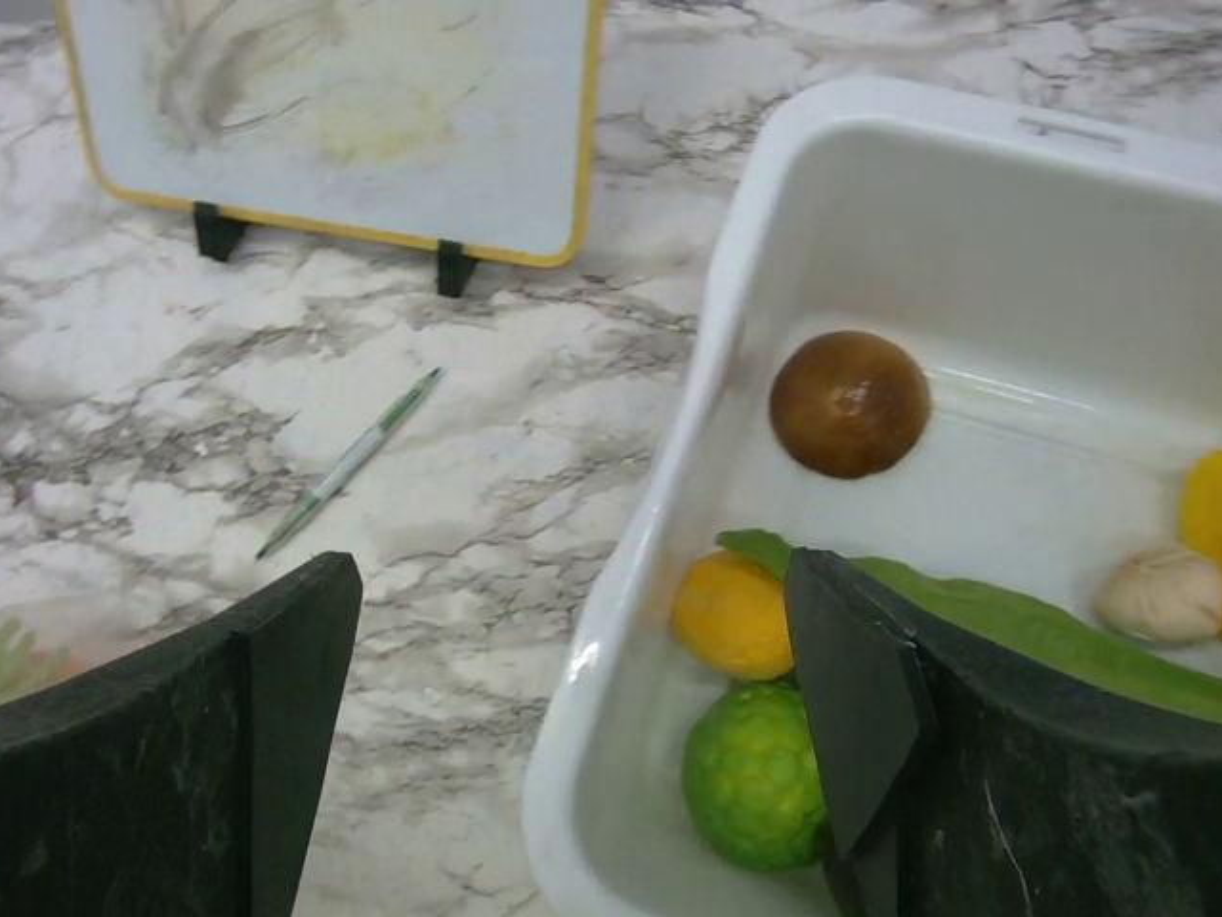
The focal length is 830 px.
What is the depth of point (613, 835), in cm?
28.0
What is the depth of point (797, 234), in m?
0.344
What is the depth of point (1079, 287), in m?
0.346
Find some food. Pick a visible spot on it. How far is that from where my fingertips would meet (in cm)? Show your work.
Where the fingertips would meet: at (573, 566), depth ~ 14.9 cm
Food: at (850, 400), depth ~ 39.3 cm
Forward = object depth - fingertip depth = 39.3 - 14.9 = 24.4 cm
Right of the fingertips ~ 12.0 cm
Down from the fingertips ~ -4.9 cm
Total distance = sqrt(forward**2 + right**2 + down**2) = sqrt(24.4**2 + 12.0**2 + (-4.9)**2) = 27.6 cm
